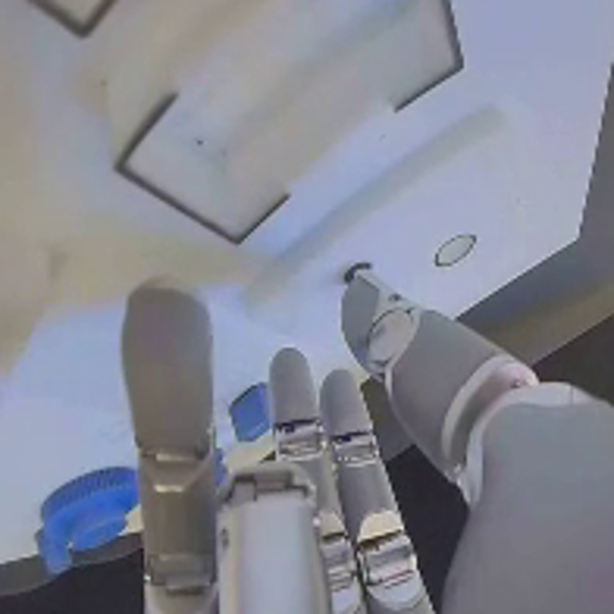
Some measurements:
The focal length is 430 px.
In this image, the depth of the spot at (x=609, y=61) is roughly 13 cm.
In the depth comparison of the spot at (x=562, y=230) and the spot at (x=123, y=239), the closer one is the spot at (x=123, y=239).
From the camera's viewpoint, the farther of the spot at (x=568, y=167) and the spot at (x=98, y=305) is the spot at (x=568, y=167).
